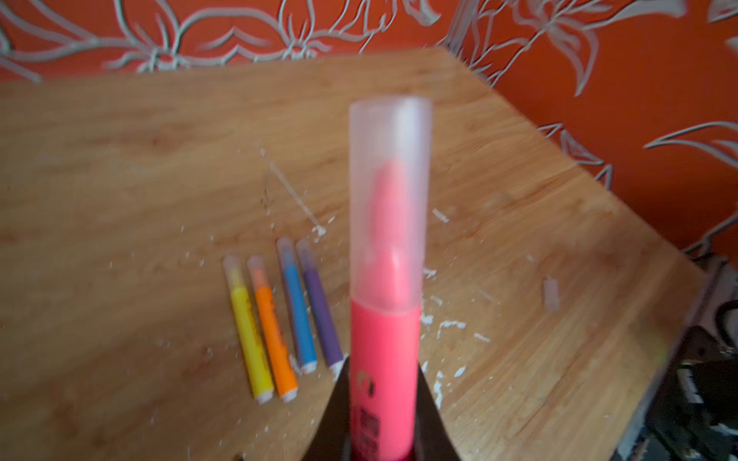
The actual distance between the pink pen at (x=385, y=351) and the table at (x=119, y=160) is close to 16.6 inches.
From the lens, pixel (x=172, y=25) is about 16.2 inches away.
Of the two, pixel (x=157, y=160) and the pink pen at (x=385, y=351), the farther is pixel (x=157, y=160).
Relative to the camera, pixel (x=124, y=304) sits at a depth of 9.4 inches.
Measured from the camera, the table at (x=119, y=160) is 12.5 inches away.
